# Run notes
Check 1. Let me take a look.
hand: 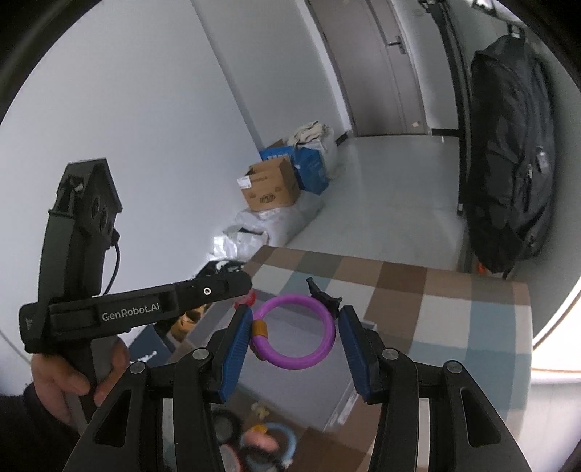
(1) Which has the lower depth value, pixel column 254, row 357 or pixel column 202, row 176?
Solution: pixel column 254, row 357
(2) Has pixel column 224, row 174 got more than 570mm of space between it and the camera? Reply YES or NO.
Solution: YES
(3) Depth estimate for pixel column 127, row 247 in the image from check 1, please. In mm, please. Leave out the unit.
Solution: 774
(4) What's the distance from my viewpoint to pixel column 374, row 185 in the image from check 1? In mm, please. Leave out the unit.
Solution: 1305
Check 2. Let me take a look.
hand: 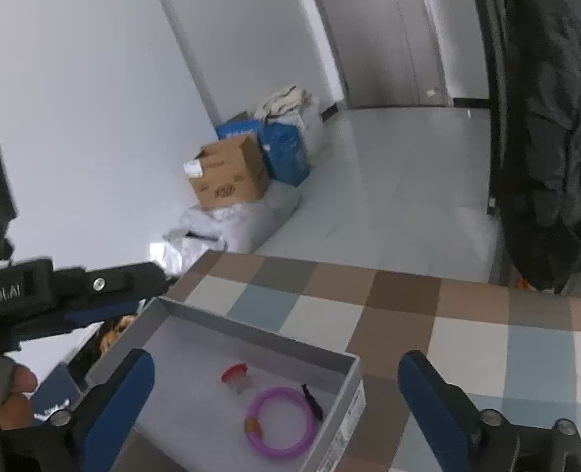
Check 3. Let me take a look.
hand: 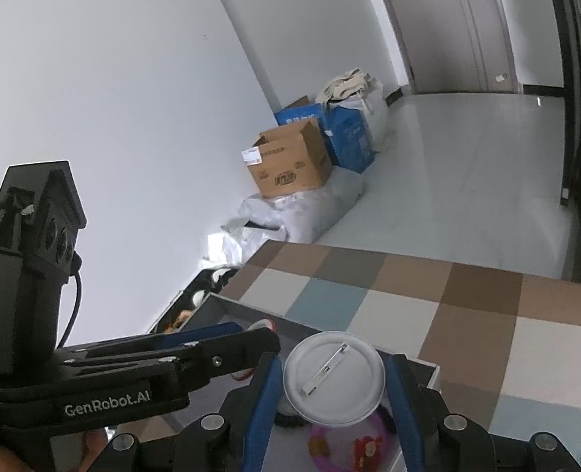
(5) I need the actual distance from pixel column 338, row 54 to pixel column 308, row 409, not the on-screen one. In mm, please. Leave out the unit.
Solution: 1932
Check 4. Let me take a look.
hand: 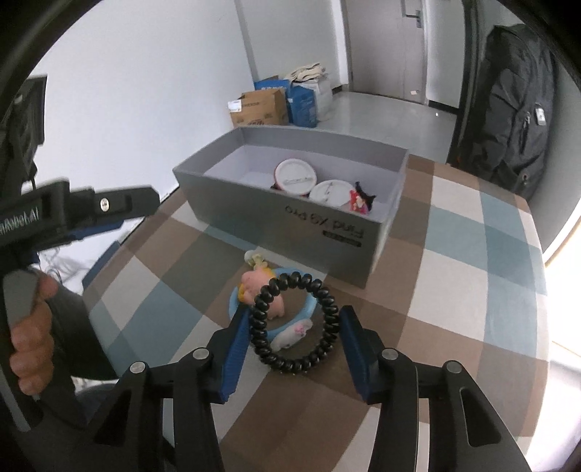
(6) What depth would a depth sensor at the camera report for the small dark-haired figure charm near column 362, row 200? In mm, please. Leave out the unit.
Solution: 171
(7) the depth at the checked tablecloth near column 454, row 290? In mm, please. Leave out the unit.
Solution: 134
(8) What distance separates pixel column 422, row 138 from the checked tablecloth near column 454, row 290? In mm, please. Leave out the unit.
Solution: 1451
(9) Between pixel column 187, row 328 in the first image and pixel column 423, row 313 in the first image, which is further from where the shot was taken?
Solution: pixel column 187, row 328 in the first image
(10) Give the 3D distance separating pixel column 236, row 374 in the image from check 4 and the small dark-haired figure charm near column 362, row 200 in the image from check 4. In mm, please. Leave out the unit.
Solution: 151
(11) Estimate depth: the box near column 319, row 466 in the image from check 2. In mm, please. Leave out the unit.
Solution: 122
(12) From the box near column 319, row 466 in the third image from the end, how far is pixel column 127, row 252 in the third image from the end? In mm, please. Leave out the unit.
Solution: 1076
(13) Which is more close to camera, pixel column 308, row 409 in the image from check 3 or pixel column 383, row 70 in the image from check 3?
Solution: pixel column 308, row 409 in the image from check 3
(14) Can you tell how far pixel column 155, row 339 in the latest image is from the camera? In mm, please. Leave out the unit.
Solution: 138
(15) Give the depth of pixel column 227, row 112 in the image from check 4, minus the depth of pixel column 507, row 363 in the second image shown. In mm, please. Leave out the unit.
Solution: 846
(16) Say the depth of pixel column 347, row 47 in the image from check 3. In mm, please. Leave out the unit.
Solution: 1677
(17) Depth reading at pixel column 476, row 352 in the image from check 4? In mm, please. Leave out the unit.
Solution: 102
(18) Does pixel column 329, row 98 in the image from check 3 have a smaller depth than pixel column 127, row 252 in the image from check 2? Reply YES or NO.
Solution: NO
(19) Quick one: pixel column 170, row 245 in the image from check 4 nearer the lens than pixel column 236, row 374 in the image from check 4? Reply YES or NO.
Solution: NO
